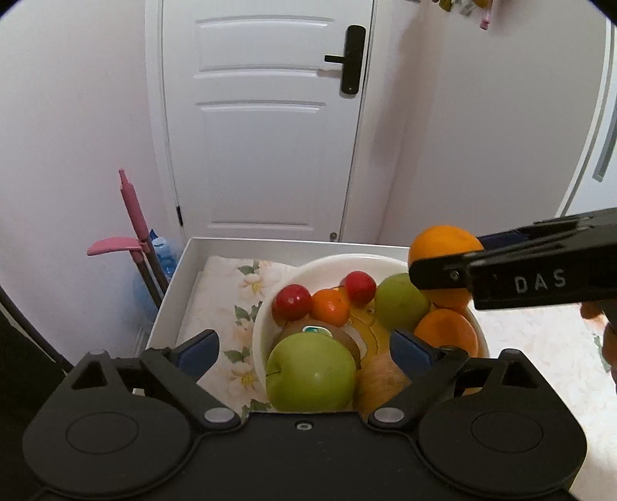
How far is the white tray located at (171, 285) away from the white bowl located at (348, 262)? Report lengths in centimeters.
16.7 centimeters

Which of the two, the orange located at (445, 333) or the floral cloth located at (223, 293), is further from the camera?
the floral cloth

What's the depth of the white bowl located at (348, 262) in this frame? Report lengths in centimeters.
28.1 centimeters

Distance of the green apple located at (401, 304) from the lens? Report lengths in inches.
8.9 inches

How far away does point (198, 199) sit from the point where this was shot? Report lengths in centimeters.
118.9 centimeters

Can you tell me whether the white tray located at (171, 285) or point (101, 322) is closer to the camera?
the white tray located at (171, 285)

